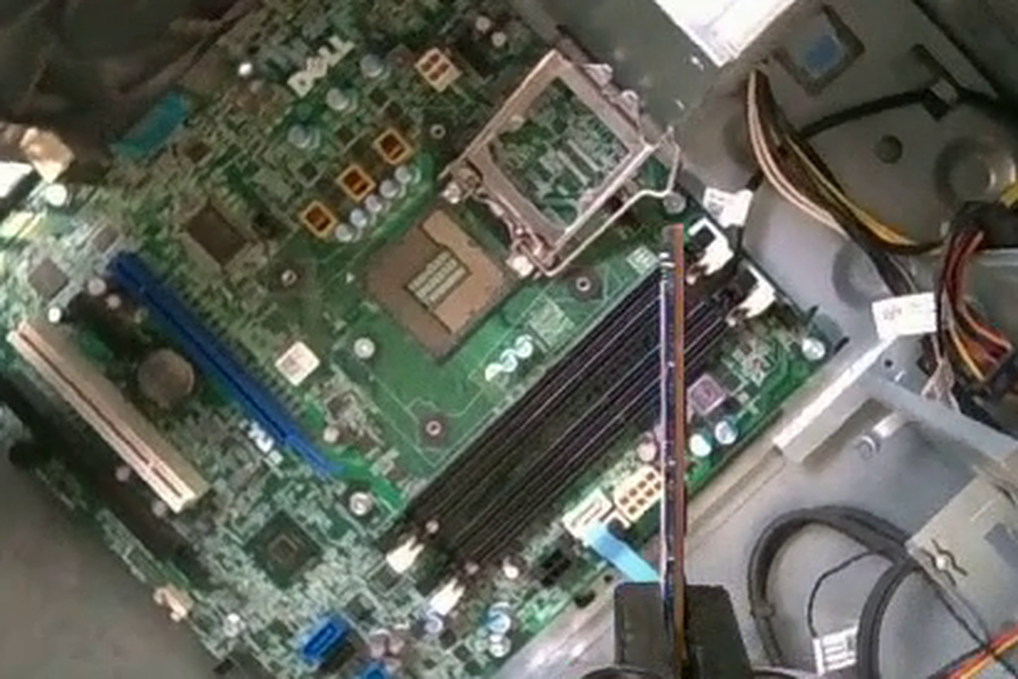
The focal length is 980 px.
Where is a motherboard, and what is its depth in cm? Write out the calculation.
Pixel: (325, 353)
Endpoints: (133, 572), (640, 109)
Size in pixels = √((640 − 133)² + (572 − 109)²) = 687 px
Real size ≈ 25.0 cm
Depth = focal length × real size ÷ size in pixels = 980 × 25.0 ÷ 687 = 35.7 cm
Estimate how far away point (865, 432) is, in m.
0.37
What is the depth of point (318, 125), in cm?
35.0
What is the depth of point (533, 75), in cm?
32.8
